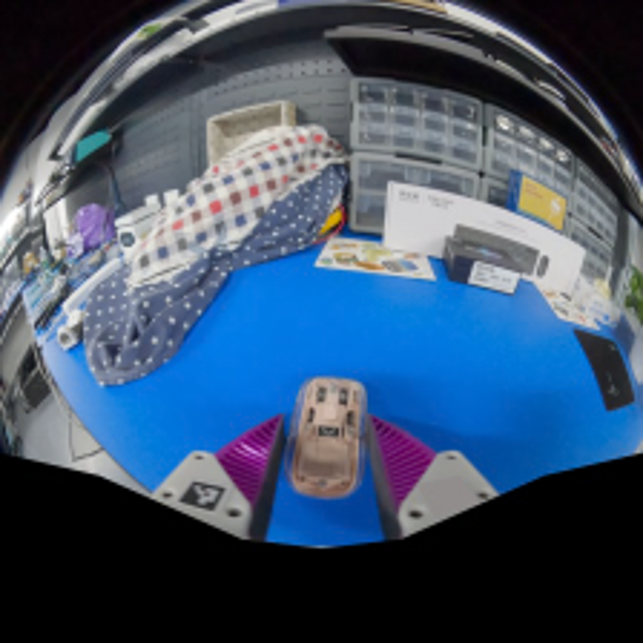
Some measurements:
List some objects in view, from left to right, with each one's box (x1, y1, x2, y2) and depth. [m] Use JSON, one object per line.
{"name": "polka dot cloth", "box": [83, 164, 347, 385], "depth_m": 0.262}
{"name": "beige storage basket", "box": [207, 100, 296, 166], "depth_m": 0.571}
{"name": "clear plastic drawer cabinet", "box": [350, 152, 479, 233], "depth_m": 0.464}
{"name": "white product box", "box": [385, 181, 586, 296], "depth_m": 0.433}
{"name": "black rectangular box", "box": [442, 238, 522, 293], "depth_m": 0.356}
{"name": "clear plastic drawer cabinet", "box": [479, 178, 508, 207], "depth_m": 0.392}

